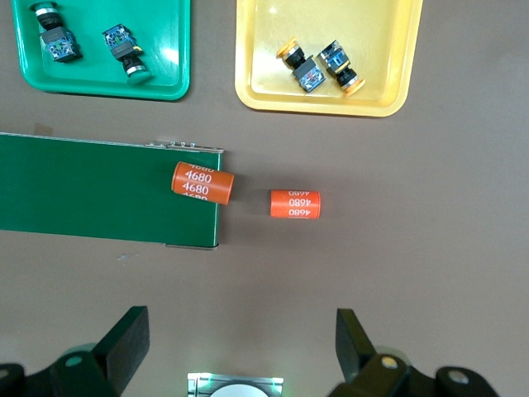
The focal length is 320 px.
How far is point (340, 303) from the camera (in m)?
0.620
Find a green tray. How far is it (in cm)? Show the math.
Pixel: (64, 186)
Edge pixels: (105, 238), (111, 143)
Size in the image = sqrt((111 - 105)**2 + (238 - 143)**2) = 95 px
Physical size ~ 15.0 cm
Depth = focal length * physical size / size in the image = 320 * 15.0 / 95 = 50.5 cm
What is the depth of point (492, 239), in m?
0.585
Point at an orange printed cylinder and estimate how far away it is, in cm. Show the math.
Pixel: (204, 184)
Edge pixels: (173, 176), (230, 190)
Size in the image = sqrt((230 - 173)**2 + (190 - 176)**2) = 59 px
Physical size ~ 8.4 cm
Depth = focal length * physical size / size in the image = 320 * 8.4 / 59 = 45.6 cm
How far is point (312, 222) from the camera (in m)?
0.574
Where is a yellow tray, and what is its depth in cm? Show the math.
Pixel: (375, 31)
Edge pixels: (235, 58), (412, 58)
Size in the image = 412 - 235 = 177 px
Physical size ~ 26.4 cm
Depth = focal length * physical size / size in the image = 320 * 26.4 / 177 = 47.7 cm
